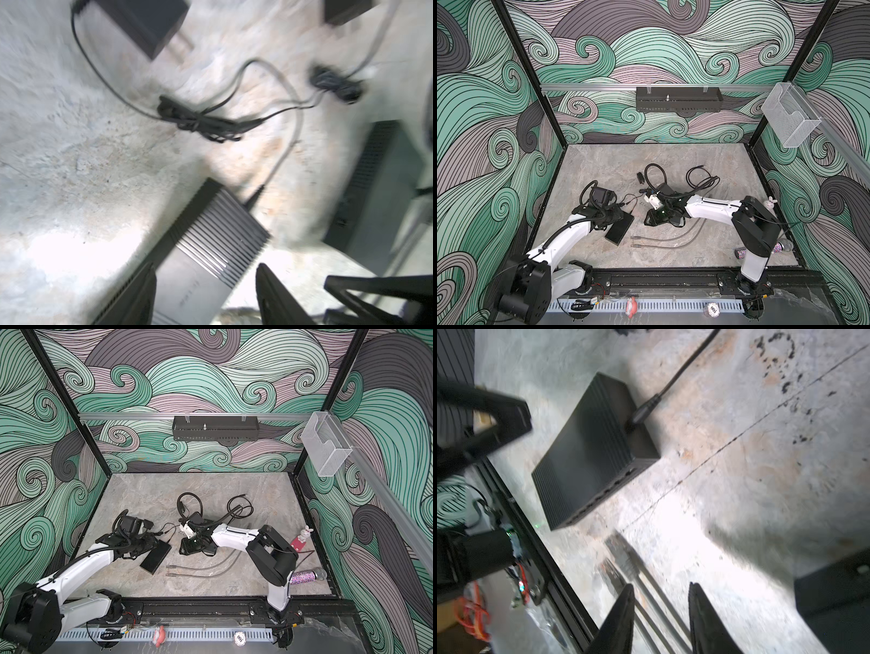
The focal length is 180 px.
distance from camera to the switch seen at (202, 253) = 127 mm
